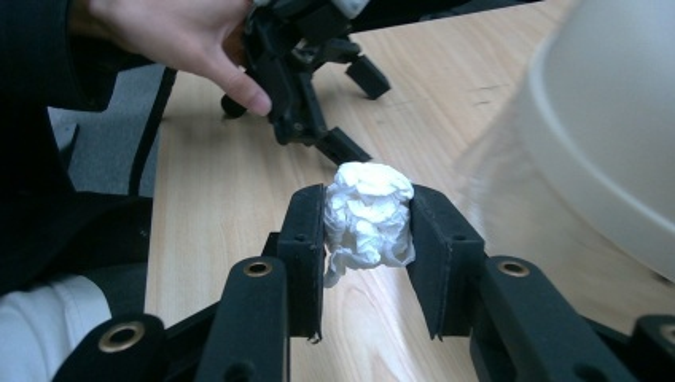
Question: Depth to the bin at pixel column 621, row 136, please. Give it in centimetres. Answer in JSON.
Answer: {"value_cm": 8.7}

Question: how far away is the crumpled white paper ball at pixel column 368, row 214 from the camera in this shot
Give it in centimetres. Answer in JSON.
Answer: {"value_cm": 9.3}

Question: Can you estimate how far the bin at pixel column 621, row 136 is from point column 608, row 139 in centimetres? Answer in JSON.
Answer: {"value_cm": 0.3}

